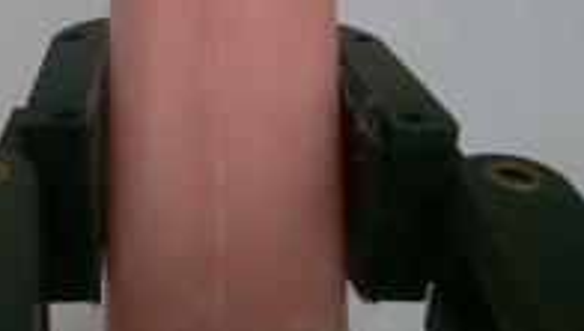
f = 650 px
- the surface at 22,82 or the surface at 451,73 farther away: surface at 451,73
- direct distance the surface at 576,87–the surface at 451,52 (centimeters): 5
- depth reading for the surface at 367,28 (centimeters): 24
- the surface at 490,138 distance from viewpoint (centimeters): 24
